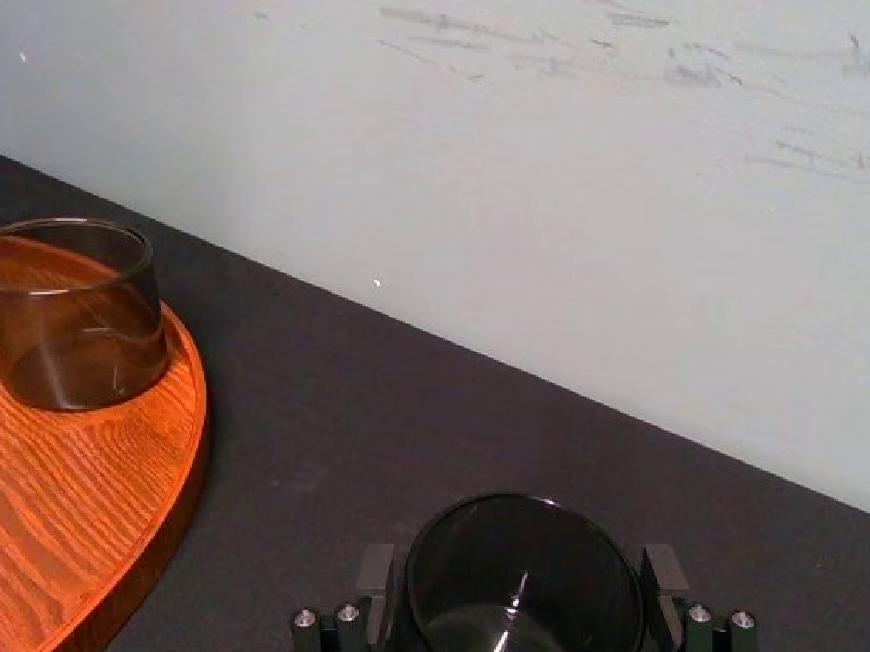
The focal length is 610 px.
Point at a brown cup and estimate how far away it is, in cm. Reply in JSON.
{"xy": [84, 346], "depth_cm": 24.5}
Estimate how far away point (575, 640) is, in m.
0.191
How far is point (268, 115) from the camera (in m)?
0.352
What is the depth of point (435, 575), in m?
0.189
